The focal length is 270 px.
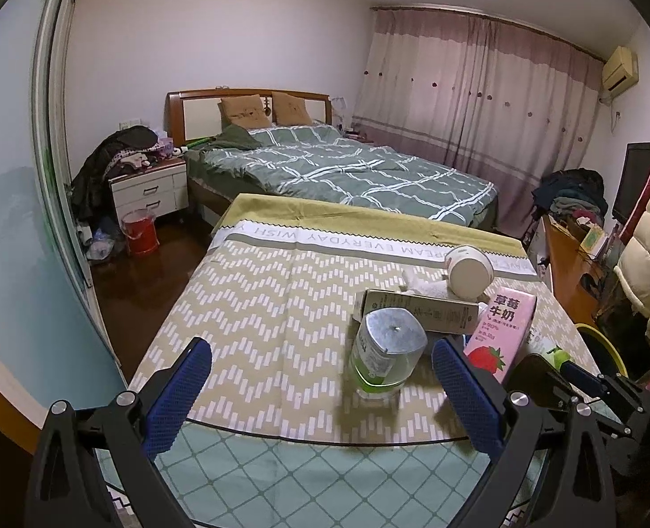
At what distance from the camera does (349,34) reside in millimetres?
2540

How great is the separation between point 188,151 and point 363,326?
210.3 centimetres

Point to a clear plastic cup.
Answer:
(386, 351)

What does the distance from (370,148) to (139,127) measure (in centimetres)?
191.2

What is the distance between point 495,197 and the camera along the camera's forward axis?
1.79m

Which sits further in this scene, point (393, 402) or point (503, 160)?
point (503, 160)

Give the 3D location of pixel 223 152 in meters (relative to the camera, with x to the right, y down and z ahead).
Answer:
(-0.652, -0.721, 1.580)

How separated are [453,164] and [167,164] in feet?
9.54

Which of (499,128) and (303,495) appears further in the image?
(499,128)

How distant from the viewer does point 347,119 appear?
130.50 inches

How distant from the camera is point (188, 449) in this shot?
15.3cm

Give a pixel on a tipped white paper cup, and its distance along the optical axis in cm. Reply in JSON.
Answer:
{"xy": [469, 269], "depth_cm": 31.1}

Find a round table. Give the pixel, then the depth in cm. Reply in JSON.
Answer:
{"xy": [254, 311], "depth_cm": 29.0}

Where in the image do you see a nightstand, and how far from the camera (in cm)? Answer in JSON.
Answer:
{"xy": [149, 192], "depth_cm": 155.1}

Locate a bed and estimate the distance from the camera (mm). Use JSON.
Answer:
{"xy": [343, 169], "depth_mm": 1453}

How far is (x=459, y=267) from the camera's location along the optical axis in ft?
1.04

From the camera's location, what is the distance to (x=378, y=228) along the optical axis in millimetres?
484

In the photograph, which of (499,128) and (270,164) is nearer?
(270,164)

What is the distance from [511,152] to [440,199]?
1990 millimetres

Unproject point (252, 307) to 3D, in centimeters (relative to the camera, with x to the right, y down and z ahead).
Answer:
(-8.0, 4.9, 29.4)

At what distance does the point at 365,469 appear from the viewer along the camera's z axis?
162mm

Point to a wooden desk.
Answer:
(569, 262)

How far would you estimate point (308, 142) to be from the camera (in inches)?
85.95
